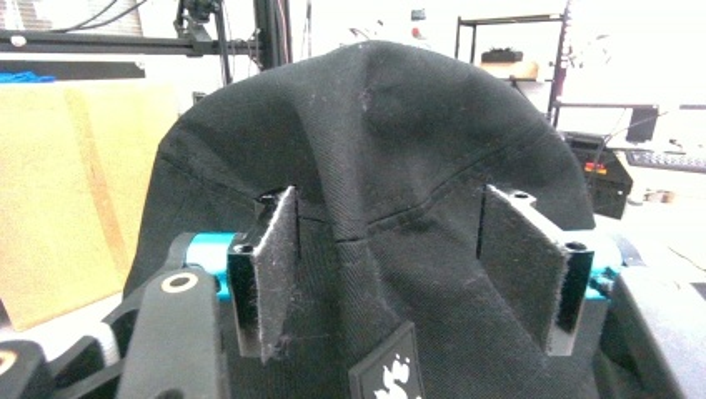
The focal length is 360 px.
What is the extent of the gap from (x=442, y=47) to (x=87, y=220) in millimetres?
2832

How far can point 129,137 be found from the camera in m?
1.472

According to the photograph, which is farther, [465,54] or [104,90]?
[465,54]

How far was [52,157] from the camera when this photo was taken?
129.8 cm

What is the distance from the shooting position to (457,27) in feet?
9.051

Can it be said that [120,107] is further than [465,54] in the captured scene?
No

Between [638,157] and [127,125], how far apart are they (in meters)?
1.866

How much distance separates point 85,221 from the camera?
4.652 feet

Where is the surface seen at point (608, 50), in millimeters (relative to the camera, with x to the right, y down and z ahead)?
(881, -512, 1236)

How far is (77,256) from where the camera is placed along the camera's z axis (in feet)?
4.672

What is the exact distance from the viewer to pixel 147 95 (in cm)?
149.6

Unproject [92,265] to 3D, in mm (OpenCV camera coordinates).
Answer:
(-1065, 272, 1470)

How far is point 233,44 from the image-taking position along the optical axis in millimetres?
1017

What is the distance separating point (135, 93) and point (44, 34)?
80.7 centimetres

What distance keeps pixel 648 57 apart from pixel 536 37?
170.5 cm

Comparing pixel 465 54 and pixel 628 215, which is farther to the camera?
pixel 465 54

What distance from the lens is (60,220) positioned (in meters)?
1.356
